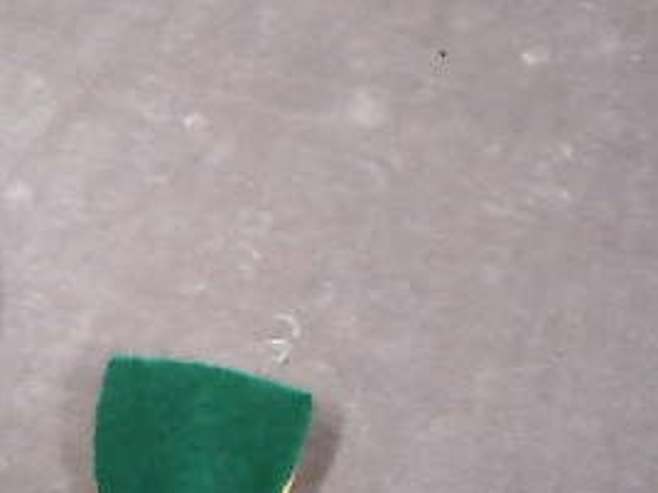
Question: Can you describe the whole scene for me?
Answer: Most of the view is a plain, greyish surface with faint whitish smudges and a tiny dark speck near the top. At the bottom left, a green piece with a fuzzy-looking texture is cut off by the edge of the photo, with a bit of yellow showing at its lower right side. It casts a soft shadow on the surface.

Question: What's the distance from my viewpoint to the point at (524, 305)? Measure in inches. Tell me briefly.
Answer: Depth: 16.7 in.

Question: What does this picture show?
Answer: It shows a green, sponge-like or felt-like piece at the bottom left, against a mostly bare greyish surface with pale marks.

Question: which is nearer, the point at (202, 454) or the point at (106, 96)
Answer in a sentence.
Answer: It's the point at (202, 454).

